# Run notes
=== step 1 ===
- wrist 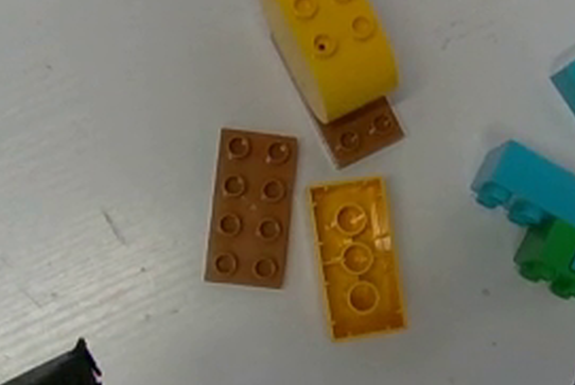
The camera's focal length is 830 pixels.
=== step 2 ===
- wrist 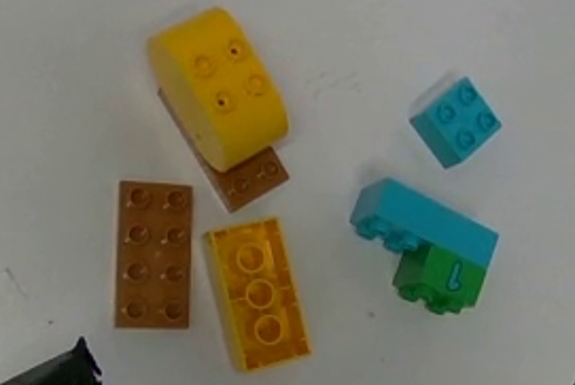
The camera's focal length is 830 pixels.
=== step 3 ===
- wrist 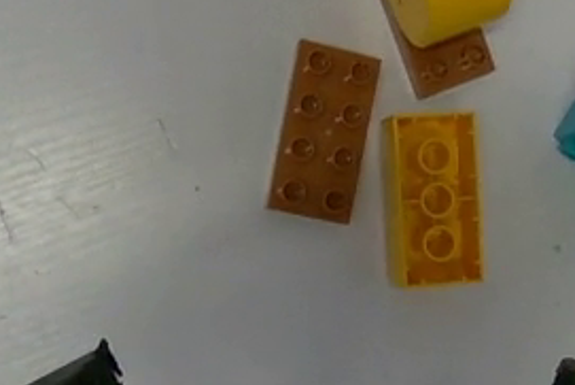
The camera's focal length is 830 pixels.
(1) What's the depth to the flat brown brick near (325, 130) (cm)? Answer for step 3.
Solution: roughly 30.8 centimetres
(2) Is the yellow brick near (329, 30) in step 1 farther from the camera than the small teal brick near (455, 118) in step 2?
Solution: no
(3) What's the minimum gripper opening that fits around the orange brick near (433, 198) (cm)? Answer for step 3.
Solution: roughly 3.5 centimetres
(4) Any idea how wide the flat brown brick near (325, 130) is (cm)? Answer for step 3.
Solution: roughly 3.0 centimetres
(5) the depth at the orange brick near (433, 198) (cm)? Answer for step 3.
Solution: roughly 31.8 centimetres
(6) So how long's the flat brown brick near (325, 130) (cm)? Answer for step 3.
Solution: roughly 6.2 centimetres
